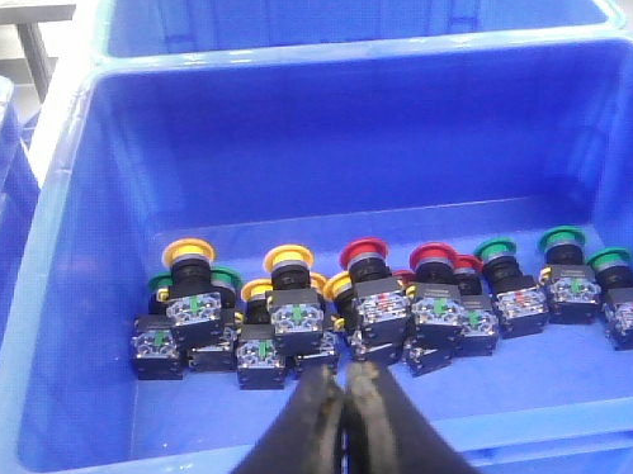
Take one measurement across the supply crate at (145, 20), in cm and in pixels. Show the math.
Physical size ~ 42.1 cm
Edge pixels: (95, 23), (623, 23)
Apparent size = 623 - 95 = 528 px
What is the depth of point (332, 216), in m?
0.570
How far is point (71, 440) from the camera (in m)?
0.315
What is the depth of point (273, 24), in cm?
76.0
